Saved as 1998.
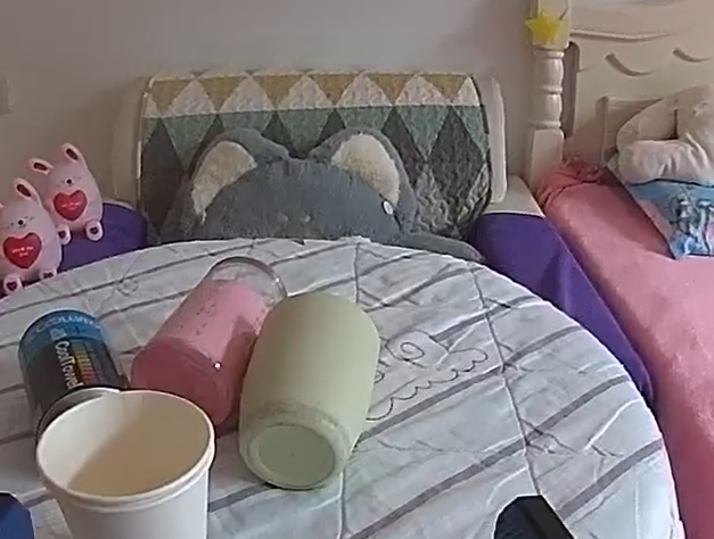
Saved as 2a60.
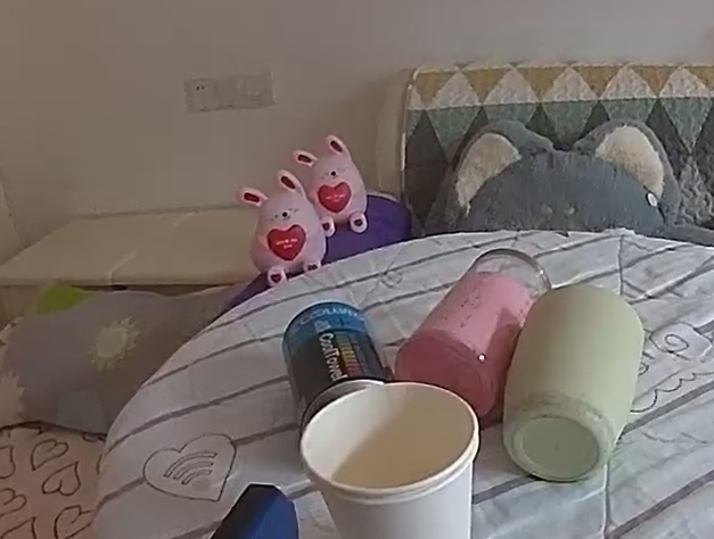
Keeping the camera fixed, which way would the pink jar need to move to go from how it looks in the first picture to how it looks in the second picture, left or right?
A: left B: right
B
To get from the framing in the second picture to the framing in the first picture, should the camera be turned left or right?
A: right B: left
A
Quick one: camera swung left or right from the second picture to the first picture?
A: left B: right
B
